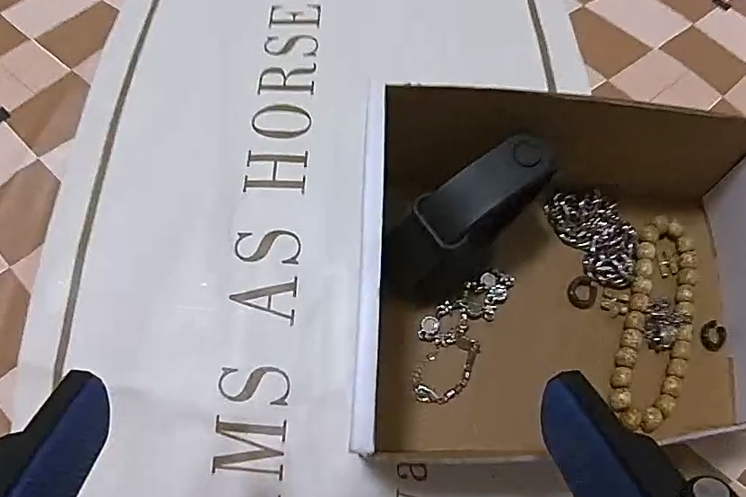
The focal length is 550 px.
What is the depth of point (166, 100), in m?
0.272
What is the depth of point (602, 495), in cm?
7.9
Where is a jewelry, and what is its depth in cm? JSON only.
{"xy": [444, 326], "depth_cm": 21.3}
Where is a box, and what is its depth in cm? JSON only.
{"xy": [718, 172], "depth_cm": 20.4}
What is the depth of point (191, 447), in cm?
20.0
